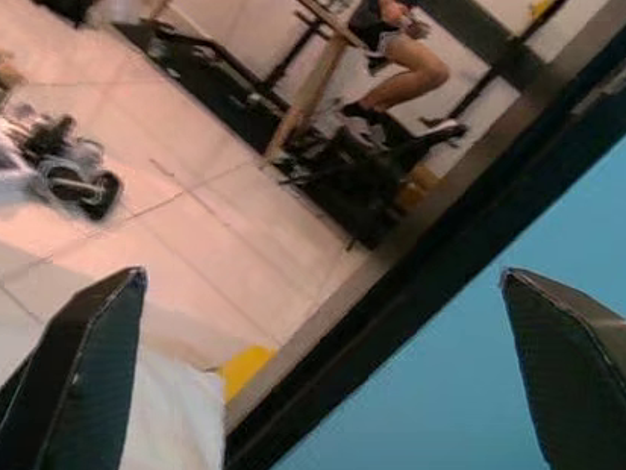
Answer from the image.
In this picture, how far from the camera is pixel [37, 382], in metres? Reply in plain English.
The distance between the lens and pixel [37, 382] is 0.074 metres.
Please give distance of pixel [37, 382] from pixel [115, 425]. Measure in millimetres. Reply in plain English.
The vector from pixel [37, 382] to pixel [115, 425] has a length of 22 millimetres.
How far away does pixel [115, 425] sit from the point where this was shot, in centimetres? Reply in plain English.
The estimated depth of pixel [115, 425] from the camera is 9.2 centimetres.
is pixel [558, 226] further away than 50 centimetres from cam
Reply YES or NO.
NO
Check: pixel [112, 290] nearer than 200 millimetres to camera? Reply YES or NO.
YES
